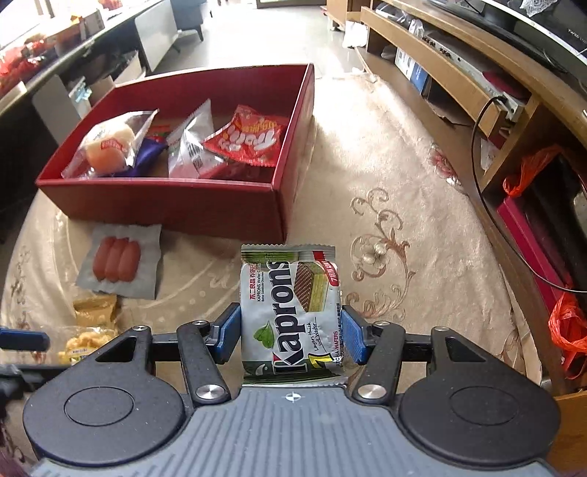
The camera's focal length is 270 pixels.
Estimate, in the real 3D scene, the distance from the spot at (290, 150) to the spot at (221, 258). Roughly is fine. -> 10 cm
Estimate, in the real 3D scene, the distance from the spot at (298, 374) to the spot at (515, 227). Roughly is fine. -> 46 cm
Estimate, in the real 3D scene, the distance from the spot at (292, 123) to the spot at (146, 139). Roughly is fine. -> 19 cm
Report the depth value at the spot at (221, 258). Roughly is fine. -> 22 cm
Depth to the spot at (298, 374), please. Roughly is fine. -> 12 cm
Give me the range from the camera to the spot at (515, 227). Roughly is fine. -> 36 cm
